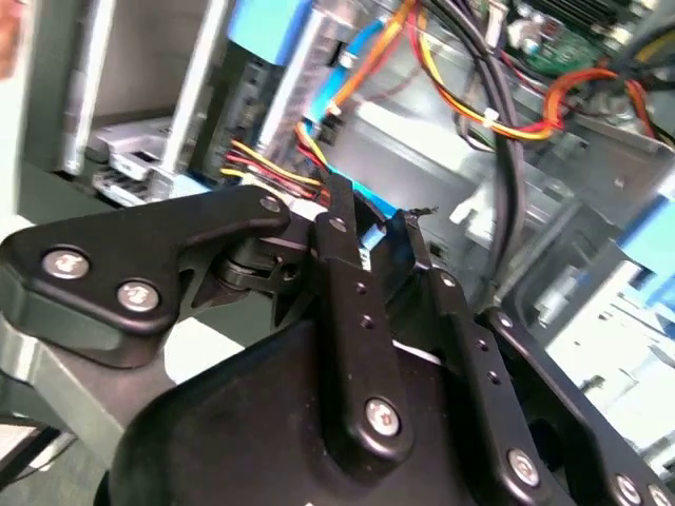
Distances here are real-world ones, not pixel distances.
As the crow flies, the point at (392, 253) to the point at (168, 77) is 212 mm.
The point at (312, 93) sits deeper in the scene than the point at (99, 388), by 169 mm.
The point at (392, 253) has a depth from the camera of 141 mm.
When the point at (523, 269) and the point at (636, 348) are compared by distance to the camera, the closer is the point at (636, 348).
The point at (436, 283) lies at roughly 120 mm from the camera.
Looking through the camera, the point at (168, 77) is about 268 mm away.
